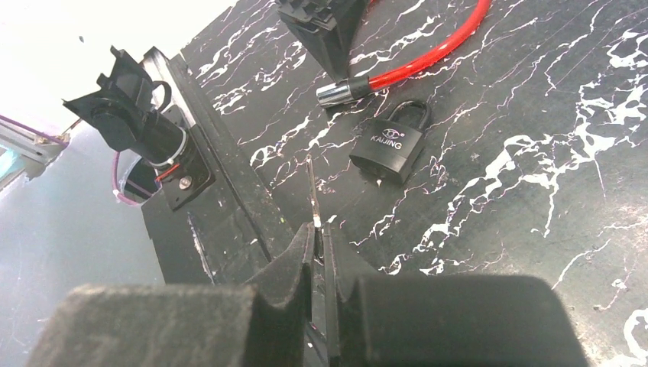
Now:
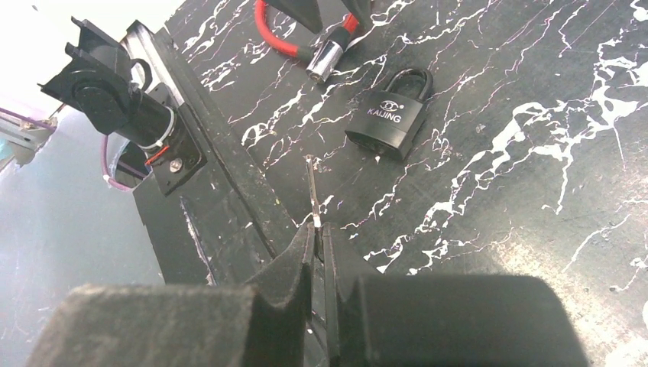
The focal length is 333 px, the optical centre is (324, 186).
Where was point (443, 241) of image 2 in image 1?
[439, 260]
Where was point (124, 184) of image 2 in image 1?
[132, 199]
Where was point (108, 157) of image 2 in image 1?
[119, 172]
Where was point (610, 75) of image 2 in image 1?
[590, 113]
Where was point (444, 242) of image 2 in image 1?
[440, 261]
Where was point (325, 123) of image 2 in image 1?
[331, 148]
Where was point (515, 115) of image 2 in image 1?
[506, 146]
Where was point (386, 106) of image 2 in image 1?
[388, 134]
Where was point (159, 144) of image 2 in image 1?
[170, 162]
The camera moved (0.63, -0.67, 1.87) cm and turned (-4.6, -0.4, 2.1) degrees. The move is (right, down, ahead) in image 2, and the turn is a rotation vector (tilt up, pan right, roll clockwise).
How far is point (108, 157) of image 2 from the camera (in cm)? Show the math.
Match in image 1: (119, 172)
Lens distortion: small
Without the rotation = (119, 172) rotated by (4.6, 0.4, -2.1) degrees = (120, 153)
Shift in x = 120 - 108 = 12 px
Pixels from centre = 120 - 324 = -204 px
Depth = (focal length × move right - pixels from centre × move ahead) / shift = (333 × 0.63 - (-204) × 1.87) / 12 = (209.79 - (-381.48)) / 12 = 591.27 / 12 = 49.3 cm
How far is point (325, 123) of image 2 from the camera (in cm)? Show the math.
Match in image 1: (331, 148)
Lens distortion: small
Without the rotation = (331, 148) rotated by (4.6, 0.4, -2.1) degrees = (332, 120)
Shift in x = 332 - 325 = 7 px, too small to triangulate
Depth ≈ 33.9 cm
